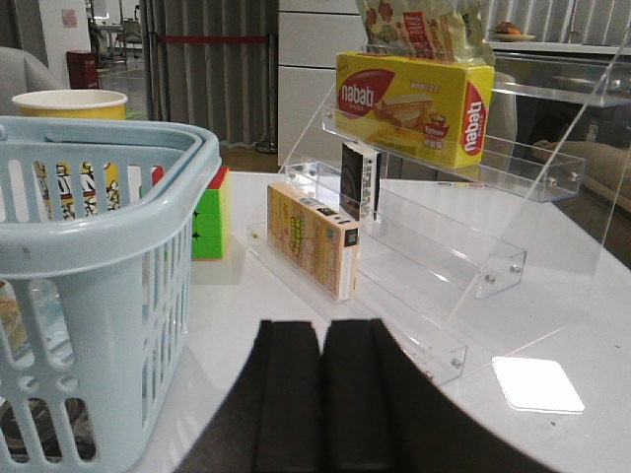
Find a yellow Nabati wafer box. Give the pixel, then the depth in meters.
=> (x=414, y=100), 0.48 metres
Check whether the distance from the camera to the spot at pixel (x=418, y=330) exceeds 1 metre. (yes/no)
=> no
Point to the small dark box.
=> (x=361, y=180)
